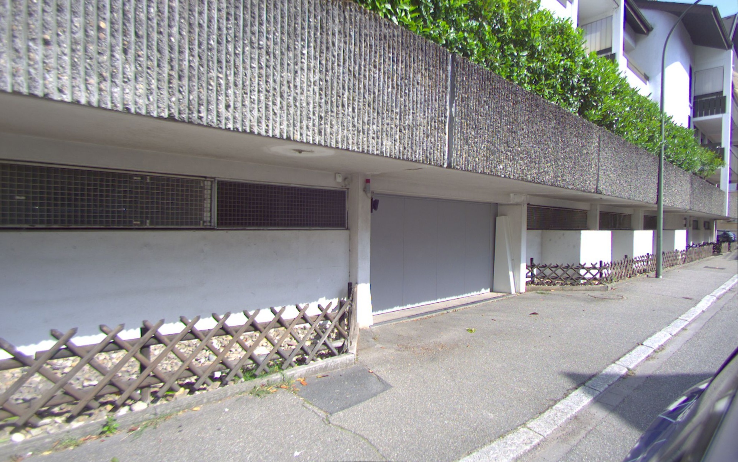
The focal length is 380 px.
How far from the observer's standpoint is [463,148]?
4.71m

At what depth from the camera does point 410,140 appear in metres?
4.06

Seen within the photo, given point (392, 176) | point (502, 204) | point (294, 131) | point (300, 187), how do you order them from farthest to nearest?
point (502, 204) → point (392, 176) → point (300, 187) → point (294, 131)

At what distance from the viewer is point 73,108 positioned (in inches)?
95.9

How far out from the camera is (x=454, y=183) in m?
7.23

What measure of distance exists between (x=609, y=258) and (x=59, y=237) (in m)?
12.0

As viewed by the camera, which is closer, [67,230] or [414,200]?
[67,230]

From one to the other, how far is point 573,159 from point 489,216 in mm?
2517

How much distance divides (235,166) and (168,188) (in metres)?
0.78

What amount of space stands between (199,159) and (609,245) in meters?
10.7

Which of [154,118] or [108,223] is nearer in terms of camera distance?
[154,118]

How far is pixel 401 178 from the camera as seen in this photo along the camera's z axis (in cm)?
646

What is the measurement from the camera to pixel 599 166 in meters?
7.66

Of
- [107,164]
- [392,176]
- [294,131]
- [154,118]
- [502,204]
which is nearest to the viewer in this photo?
[154,118]

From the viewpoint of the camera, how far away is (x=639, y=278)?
1034 centimetres

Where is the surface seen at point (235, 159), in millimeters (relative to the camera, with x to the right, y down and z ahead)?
(-1562, -776, 4619)

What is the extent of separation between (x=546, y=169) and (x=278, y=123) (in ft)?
15.8

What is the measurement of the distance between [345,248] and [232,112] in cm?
322

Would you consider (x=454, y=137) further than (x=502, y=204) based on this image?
No

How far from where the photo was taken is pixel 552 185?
6.96 m

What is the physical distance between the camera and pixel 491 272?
9.19 meters

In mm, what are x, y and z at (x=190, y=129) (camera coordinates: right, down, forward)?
(-1364, -728, 2995)

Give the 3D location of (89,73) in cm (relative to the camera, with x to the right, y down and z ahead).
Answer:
(-162, -87, 225)
